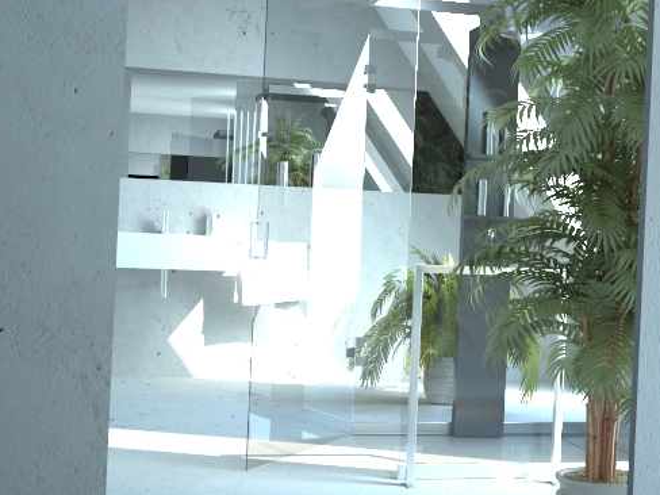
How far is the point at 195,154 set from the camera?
240 cm

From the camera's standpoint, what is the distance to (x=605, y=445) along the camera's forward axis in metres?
2.56

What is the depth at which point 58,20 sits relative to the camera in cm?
234

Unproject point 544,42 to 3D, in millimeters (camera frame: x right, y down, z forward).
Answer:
(454, -436, 2510)

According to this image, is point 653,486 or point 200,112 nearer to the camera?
point 200,112

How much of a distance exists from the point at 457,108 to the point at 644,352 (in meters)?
0.67

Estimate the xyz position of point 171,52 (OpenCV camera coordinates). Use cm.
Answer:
(-31, -38, 239)

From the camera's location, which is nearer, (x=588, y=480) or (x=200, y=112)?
(x=200, y=112)

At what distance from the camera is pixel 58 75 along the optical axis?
234 centimetres

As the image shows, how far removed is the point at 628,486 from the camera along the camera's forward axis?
2.57m

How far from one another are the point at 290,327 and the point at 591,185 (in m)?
0.71

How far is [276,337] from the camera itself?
7.99 feet

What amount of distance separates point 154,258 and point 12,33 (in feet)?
1.64

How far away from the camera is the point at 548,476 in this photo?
2.54 m

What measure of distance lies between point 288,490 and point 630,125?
106 cm

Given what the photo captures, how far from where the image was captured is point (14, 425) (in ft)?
7.69

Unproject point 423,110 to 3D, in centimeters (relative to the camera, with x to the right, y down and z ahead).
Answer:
(19, -28, 247)

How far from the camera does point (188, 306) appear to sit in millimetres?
2408

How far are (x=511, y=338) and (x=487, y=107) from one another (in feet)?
1.61

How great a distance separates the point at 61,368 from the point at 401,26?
3.12 feet
